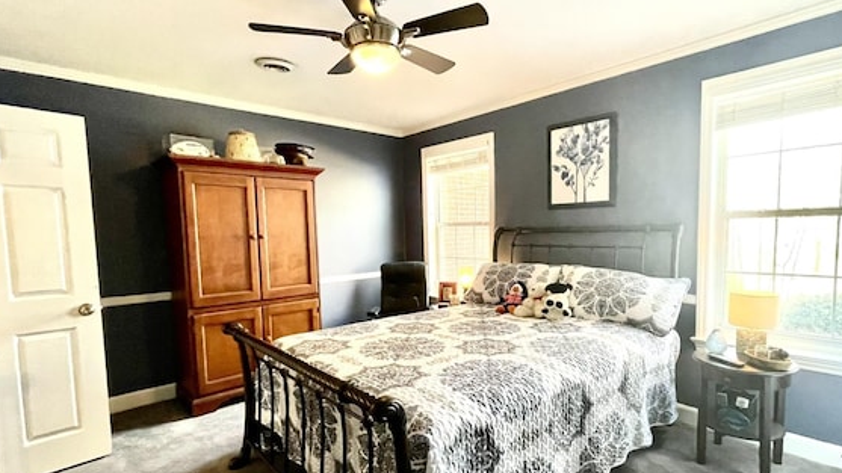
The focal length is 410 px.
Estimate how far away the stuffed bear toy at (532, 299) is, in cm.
288.9
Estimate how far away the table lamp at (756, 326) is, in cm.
220.3
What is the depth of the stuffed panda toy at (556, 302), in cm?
281.0
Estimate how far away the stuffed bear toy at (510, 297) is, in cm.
301.6
